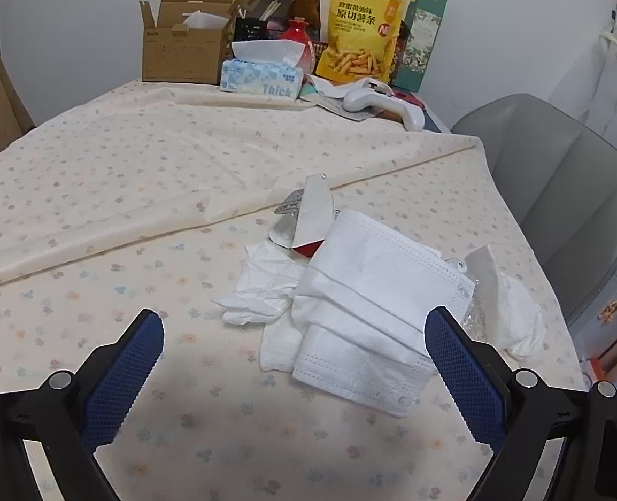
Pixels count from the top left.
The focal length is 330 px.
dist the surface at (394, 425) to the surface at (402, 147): 37 centimeters
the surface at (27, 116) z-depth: 42 centimeters
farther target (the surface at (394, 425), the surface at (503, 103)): the surface at (503, 103)
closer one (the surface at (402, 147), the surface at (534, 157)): the surface at (402, 147)
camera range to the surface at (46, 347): 15 centimeters
